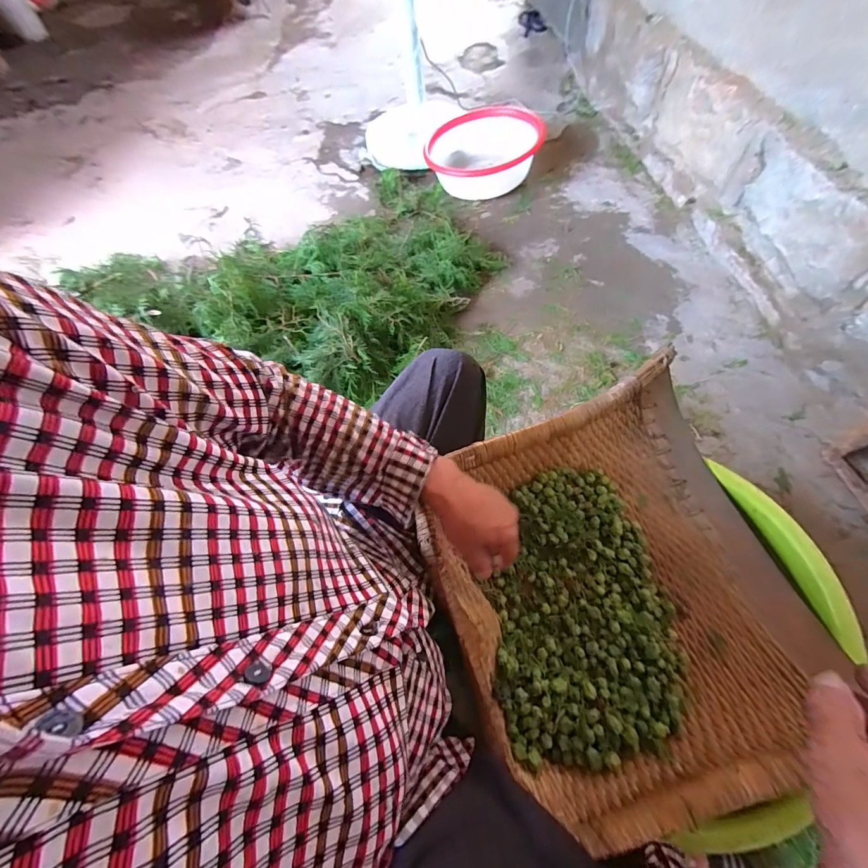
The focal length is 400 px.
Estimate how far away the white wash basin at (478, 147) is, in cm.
125.1
